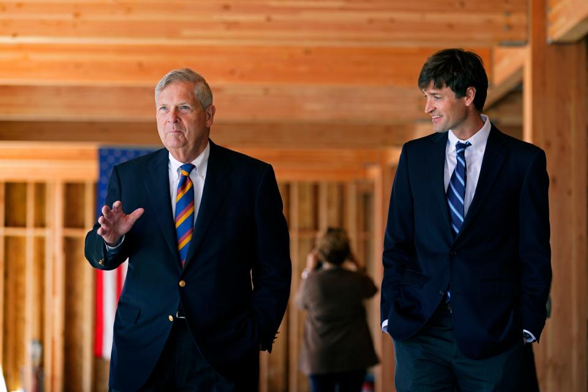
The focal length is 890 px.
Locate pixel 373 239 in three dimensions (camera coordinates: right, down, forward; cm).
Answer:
(155, 86, 1736)

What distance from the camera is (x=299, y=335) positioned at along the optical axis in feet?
55.8

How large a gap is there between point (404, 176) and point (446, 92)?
315 mm

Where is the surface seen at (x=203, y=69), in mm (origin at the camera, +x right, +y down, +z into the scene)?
(-673, -935, 6566)

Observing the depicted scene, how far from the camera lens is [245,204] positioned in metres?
2.86

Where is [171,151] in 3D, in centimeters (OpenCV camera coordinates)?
(-39, -14, 284)

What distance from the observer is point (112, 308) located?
1670cm

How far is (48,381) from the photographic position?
1691 cm

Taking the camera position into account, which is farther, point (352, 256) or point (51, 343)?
point (51, 343)

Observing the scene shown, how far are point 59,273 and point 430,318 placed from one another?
14705 millimetres

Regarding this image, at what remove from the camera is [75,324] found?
678 inches

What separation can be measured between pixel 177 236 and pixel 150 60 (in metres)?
4.03

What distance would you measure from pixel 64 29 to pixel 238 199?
2615mm

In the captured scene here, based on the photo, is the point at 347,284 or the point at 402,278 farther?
the point at 347,284

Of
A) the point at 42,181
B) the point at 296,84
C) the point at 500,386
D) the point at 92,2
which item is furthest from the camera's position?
the point at 42,181

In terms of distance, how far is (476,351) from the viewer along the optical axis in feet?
8.87

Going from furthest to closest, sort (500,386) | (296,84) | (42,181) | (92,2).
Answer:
(42,181), (296,84), (92,2), (500,386)

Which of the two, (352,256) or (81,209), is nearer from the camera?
(352,256)

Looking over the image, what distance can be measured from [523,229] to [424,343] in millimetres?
474

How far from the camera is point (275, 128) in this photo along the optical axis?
973 centimetres

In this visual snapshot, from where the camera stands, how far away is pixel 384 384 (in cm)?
1139

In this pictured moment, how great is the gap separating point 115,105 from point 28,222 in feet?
30.9

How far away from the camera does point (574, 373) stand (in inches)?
188
